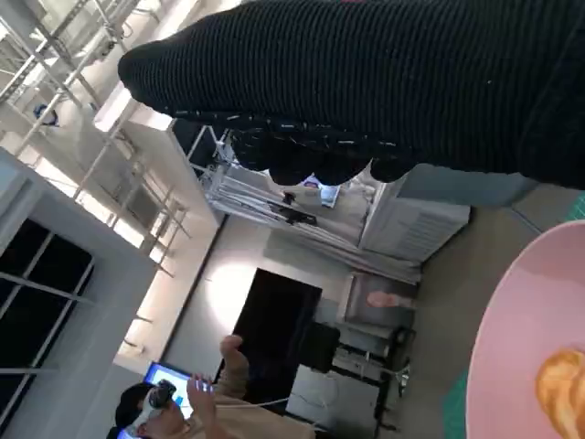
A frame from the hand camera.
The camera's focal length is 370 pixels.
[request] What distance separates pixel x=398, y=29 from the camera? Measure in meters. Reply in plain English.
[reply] Measured from the camera, pixel x=398, y=29 is 0.072 meters away.
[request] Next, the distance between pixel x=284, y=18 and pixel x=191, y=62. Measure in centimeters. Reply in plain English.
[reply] Pixel x=284, y=18 and pixel x=191, y=62 are 2.4 centimeters apart.
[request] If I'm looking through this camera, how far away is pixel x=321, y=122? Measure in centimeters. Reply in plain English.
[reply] Pixel x=321, y=122 appears at a camera distance of 8.1 centimeters.
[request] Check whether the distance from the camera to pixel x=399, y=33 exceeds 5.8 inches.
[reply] No.
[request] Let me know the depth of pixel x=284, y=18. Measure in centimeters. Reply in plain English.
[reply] Pixel x=284, y=18 is at a depth of 8.0 centimeters.
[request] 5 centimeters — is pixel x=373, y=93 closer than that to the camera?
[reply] No.
